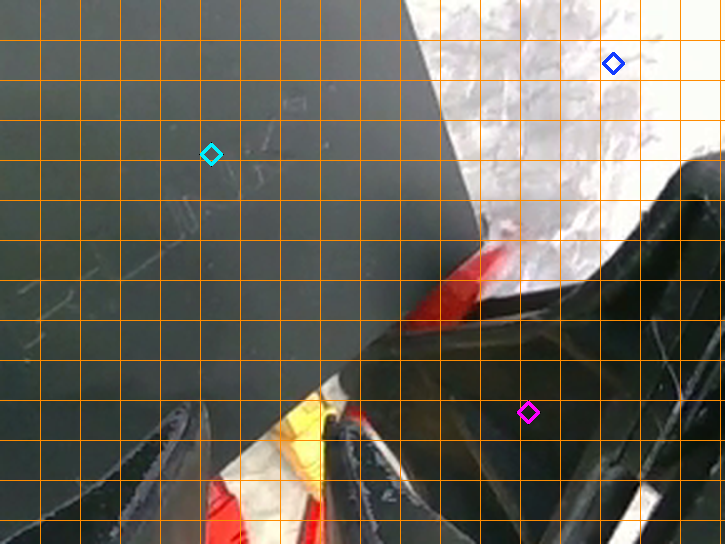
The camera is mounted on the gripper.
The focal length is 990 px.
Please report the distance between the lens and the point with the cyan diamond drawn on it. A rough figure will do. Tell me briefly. 18 cm.
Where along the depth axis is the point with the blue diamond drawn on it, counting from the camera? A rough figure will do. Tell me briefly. 30 cm from the camera.
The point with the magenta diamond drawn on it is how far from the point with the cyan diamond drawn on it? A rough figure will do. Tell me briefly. Roughly 8 cm.
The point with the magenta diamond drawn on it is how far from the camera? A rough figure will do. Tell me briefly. Estimated at 19 cm.
